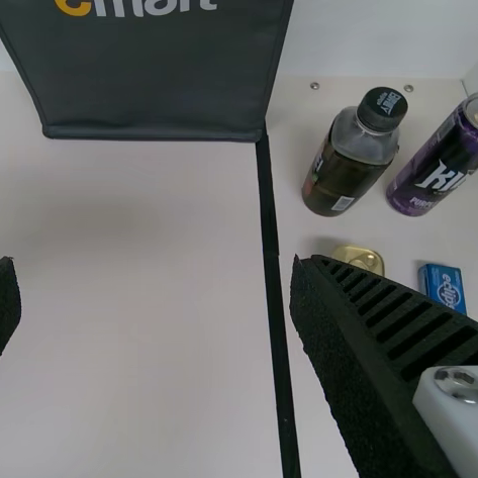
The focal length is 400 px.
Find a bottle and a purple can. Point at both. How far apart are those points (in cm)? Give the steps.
Bottle: pixel (359, 147), depth: about 38.4 cm
Purple can: pixel (471, 135), depth: about 36.6 cm
Gap in the image plane: about 9.8 cm
Depth gap = 38.4 - 36.6 = 1.8 cm
Distance = sqrt(gap in the image plane^2 + depth gap^2) = sqrt(9.8^2 + 1.8^2) = 10.0 cm
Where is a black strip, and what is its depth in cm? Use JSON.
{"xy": [289, 450], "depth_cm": 38.9}
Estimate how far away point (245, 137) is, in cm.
53.7
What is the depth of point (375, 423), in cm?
6.7
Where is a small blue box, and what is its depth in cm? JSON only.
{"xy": [440, 282], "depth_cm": 43.2}
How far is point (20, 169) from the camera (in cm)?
52.2
